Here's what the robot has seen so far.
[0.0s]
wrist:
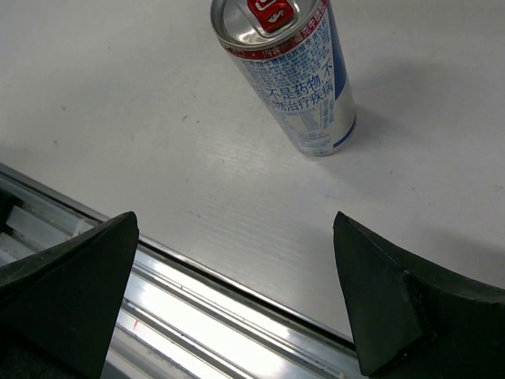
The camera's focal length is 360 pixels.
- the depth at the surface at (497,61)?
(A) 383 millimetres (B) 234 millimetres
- (B) 234 millimetres
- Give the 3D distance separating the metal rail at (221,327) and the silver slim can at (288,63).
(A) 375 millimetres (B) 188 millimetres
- (B) 188 millimetres
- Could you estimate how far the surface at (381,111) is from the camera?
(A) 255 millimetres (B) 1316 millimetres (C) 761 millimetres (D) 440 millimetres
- (A) 255 millimetres
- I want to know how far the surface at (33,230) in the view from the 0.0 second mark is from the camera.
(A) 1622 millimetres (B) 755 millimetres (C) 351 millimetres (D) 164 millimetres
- (C) 351 millimetres
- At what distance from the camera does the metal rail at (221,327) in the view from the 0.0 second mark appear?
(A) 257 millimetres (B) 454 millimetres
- (A) 257 millimetres
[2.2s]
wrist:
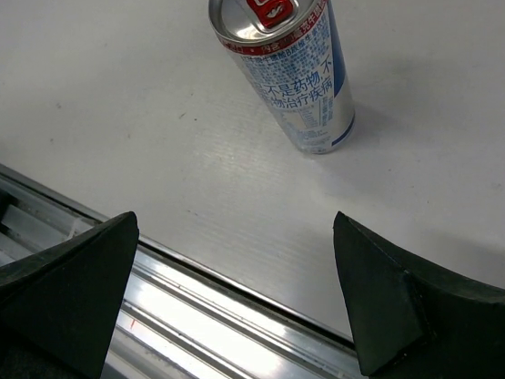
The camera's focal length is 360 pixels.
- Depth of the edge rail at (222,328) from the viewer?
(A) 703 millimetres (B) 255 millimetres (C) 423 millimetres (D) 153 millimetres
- (B) 255 millimetres
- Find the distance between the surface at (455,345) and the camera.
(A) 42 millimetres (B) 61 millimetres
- (B) 61 millimetres
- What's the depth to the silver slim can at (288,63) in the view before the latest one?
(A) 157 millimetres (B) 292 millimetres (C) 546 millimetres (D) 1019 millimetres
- (A) 157 millimetres
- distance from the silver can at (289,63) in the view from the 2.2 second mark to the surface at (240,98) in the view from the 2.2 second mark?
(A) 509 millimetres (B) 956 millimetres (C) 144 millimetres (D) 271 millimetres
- (C) 144 millimetres
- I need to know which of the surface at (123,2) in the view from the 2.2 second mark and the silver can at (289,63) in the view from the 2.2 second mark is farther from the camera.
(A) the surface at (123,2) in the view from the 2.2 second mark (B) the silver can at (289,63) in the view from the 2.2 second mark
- (A) the surface at (123,2) in the view from the 2.2 second mark
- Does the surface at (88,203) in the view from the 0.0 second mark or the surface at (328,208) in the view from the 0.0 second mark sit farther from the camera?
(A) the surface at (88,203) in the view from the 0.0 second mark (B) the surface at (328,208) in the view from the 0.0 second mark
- (A) the surface at (88,203) in the view from the 0.0 second mark
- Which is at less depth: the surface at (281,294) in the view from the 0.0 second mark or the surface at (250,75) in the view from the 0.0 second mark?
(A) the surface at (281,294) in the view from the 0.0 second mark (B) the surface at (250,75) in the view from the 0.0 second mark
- (B) the surface at (250,75) in the view from the 0.0 second mark
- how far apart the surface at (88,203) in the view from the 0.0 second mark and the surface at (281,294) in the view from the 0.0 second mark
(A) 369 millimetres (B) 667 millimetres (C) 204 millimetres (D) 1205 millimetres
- (C) 204 millimetres
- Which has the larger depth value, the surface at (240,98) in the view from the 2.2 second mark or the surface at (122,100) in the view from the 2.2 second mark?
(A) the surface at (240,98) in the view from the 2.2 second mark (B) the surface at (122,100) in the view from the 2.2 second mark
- (B) the surface at (122,100) in the view from the 2.2 second mark
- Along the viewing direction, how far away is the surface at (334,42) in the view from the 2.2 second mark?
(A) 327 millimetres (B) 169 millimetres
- (B) 169 millimetres
